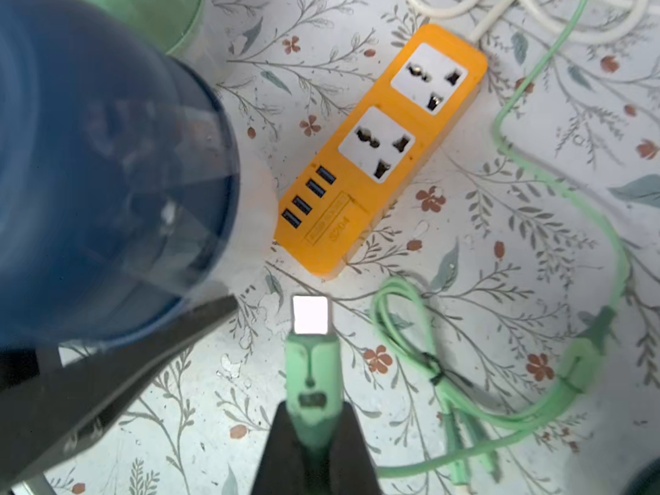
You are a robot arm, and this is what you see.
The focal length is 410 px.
In image terms, the vertical direction the orange power strip must move to reach the green USB plug is down.
the green USB plug is the destination; in depth from the camera, the orange power strip goes closer
